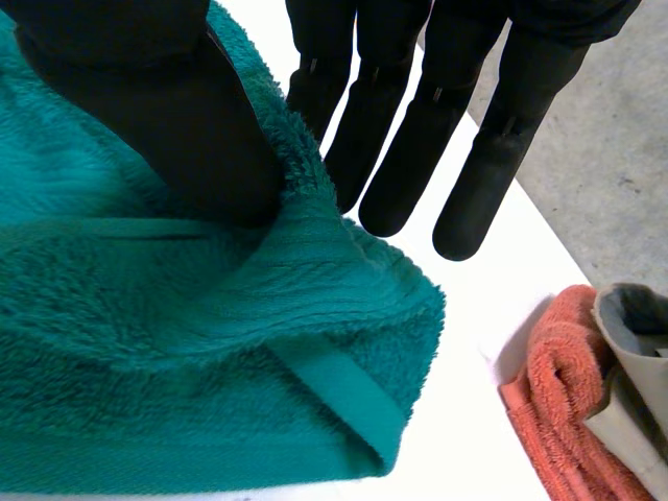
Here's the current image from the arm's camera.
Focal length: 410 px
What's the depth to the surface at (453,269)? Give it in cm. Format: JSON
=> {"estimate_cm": 31.3}
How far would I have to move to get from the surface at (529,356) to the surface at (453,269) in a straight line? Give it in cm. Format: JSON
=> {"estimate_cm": 8.2}
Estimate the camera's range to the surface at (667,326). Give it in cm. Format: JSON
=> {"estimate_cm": 29.3}
